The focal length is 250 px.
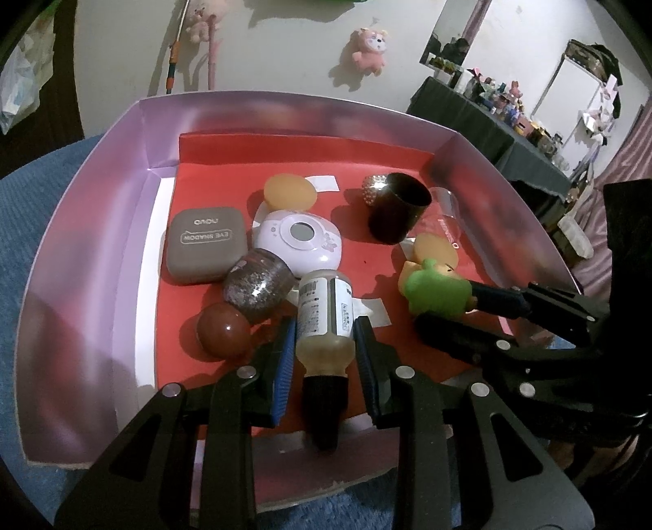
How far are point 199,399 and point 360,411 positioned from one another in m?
0.083

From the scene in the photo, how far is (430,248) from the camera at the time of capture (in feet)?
0.558

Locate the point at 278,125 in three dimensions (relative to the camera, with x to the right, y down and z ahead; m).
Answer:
(-0.038, -0.111, 0.185)

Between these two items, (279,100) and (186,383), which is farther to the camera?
(279,100)

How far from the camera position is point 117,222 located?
127 mm

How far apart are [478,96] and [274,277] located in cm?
155.9

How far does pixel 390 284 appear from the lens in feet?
0.550

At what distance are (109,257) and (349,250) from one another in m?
0.162

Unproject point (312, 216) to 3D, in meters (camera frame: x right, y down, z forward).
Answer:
(-0.007, -0.027, 0.153)

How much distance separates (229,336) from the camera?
4.02 inches

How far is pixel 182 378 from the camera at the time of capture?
10.0 cm

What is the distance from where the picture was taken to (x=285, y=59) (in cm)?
87.0

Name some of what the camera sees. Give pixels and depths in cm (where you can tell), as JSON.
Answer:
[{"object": "glitter ball", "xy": [259, 283], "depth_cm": 11.4}, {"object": "pink-walled box", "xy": [102, 245]}, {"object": "small bottle", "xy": [324, 314], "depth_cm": 11.1}, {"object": "brown ball", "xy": [223, 330], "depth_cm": 10.1}, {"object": "grey eye shadow compact", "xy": [206, 245], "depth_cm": 12.9}]

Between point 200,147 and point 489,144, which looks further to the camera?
point 489,144

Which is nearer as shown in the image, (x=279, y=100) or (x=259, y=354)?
(x=259, y=354)

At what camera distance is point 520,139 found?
33.79 inches

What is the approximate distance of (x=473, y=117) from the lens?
2.873 ft

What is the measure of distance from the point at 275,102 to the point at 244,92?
0.089 feet
